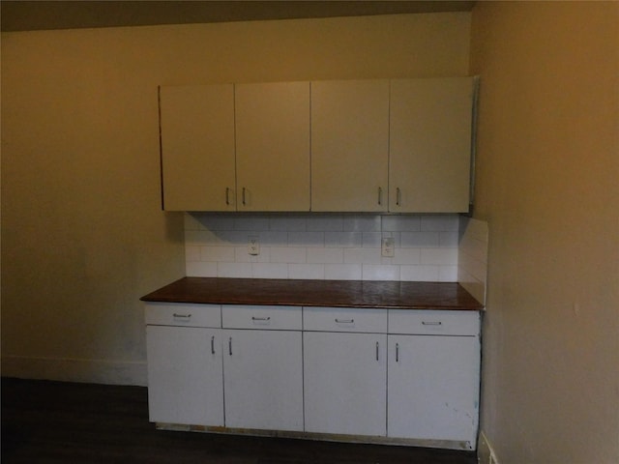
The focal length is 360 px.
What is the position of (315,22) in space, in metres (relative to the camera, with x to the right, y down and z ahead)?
(0.04, -1.42, 2.42)

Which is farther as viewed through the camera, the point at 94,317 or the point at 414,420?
the point at 94,317

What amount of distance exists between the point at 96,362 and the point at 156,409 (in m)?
0.94

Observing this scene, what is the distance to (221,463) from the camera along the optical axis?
6.50ft

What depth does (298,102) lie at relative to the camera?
2164mm

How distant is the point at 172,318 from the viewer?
2158 millimetres

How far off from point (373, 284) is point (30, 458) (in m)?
2.27

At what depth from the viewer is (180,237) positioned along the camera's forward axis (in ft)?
8.80

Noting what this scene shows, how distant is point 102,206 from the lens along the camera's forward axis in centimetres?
270

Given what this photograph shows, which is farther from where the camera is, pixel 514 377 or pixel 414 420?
pixel 414 420

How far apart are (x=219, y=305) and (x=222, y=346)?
245 mm

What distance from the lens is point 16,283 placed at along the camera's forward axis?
283cm

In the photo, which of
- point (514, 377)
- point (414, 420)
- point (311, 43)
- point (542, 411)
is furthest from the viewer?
point (311, 43)

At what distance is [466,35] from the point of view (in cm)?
233

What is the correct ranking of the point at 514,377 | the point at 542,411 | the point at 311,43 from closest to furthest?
the point at 542,411
the point at 514,377
the point at 311,43

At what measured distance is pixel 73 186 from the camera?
2.71 metres

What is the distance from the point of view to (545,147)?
131 centimetres

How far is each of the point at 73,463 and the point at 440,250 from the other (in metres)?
2.55

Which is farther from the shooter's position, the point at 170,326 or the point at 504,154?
the point at 170,326

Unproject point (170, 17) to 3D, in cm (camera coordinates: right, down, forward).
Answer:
(-95, -146, 244)

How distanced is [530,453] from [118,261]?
2762 millimetres

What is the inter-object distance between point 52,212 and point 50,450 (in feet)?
5.37

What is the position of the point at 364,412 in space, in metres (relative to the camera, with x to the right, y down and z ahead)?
(0.31, 1.03, 2.04)
